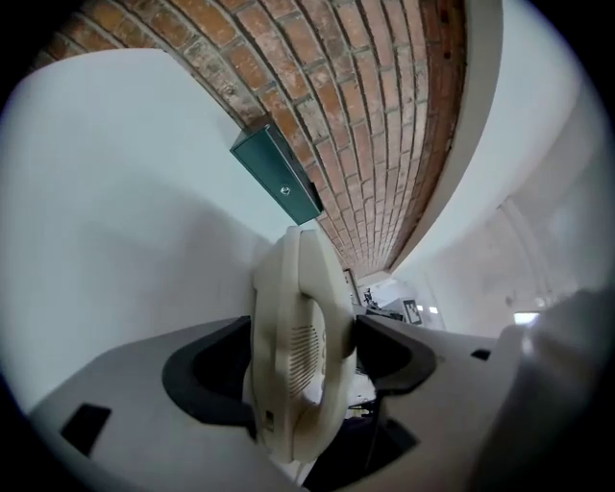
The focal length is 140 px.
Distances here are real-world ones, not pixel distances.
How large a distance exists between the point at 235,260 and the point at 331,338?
11.7 cm

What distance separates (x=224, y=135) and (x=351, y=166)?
1.318ft

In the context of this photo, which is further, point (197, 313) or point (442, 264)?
point (442, 264)

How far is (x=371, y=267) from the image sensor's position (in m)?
2.12

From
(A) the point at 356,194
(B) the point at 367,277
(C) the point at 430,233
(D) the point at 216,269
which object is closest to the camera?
(D) the point at 216,269

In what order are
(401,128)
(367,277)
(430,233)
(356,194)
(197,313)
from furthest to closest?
(367,277)
(430,233)
(356,194)
(401,128)
(197,313)

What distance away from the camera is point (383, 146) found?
0.40 meters

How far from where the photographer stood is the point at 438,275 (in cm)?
208.5

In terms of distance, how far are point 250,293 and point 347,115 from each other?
0.45m

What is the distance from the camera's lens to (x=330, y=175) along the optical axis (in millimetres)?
472

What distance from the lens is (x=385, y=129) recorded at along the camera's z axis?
34.4 cm

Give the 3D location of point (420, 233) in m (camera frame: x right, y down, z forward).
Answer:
(0.905, -0.106, 0.993)

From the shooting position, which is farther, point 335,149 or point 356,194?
point 356,194

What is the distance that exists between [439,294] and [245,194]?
3.42 meters

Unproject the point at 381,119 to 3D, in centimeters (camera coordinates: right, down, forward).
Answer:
(21.3, -36.8, 31.5)

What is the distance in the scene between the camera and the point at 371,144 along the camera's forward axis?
0.39 metres

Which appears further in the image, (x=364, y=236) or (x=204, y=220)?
(x=364, y=236)

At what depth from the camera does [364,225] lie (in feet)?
2.83

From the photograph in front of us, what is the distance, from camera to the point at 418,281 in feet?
8.84

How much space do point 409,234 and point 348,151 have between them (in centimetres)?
121.7

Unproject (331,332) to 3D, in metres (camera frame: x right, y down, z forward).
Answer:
(0.016, 0.058, 0.089)

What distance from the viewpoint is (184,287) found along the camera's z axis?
0.276ft

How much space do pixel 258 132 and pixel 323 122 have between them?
0.732 feet
